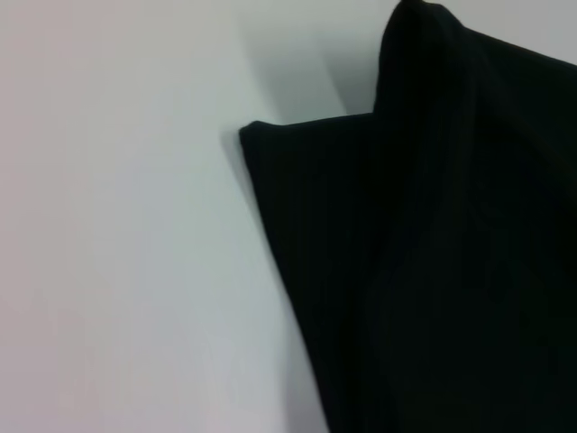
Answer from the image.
Q1. Measure how far the point at (x=554, y=293) and the point at (x=291, y=70) are from each other. (in cm)
A1. around 16.5 cm

Q2. the depth at the point at (x=530, y=19)? (in cm)
A2. around 36.6 cm

Q3. how far is the point at (x=530, y=19) from the point at (x=482, y=100) in real life
(in cm)
A3. around 14.8 cm

Q4. Less than 16 cm from the camera: is that where the point at (x=554, y=293) is? Yes or no?
A4. no

Q5. Looking at this photo, would you say the point at (x=120, y=71) is nearer to the camera than the point at (x=154, y=317)? Yes or no?
A5. no

Q6. How far is the point at (x=482, y=100) from me, looking through this camera? (in cm)
A6. around 26.0 cm

